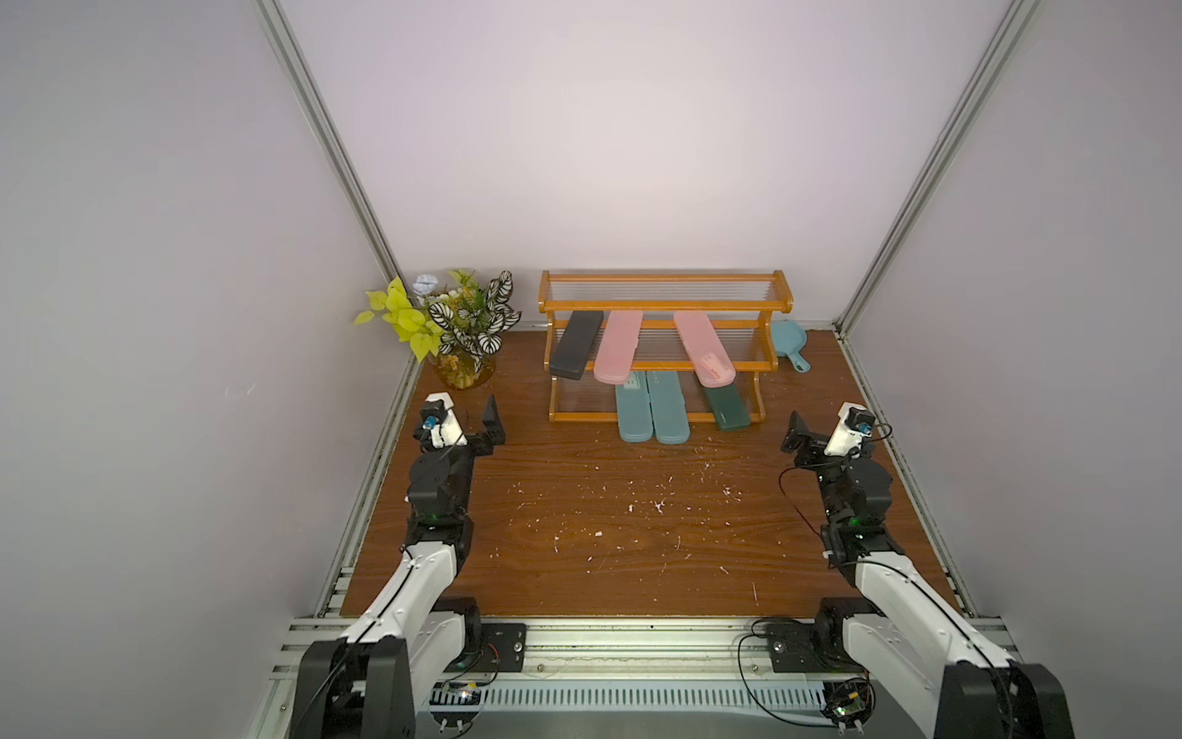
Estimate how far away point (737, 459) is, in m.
0.975
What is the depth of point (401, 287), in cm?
94.1
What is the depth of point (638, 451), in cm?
99.0
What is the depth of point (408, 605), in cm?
49.2
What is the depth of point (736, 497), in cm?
91.7
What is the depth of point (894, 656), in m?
0.551
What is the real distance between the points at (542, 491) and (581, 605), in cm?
23.1
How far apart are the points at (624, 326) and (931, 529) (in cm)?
76.5
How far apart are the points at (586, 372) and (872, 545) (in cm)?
56.6
